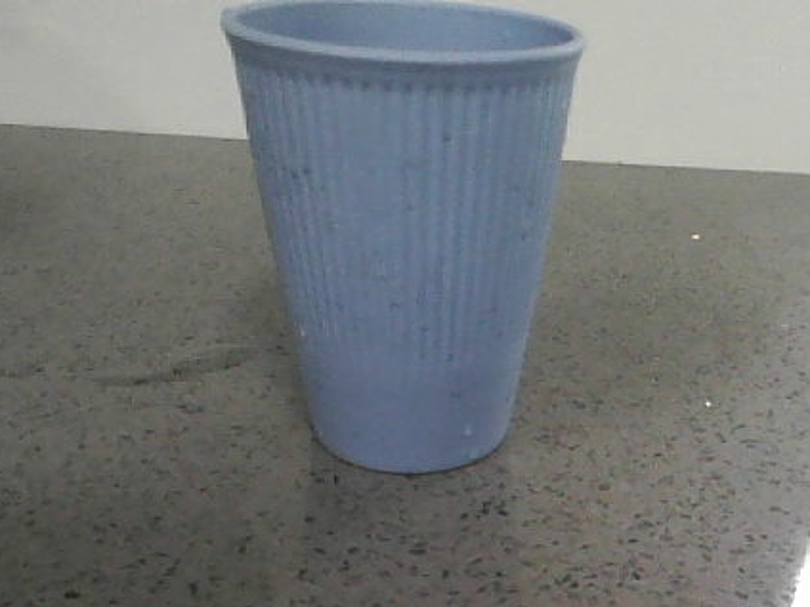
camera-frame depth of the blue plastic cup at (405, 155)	7.5 in.
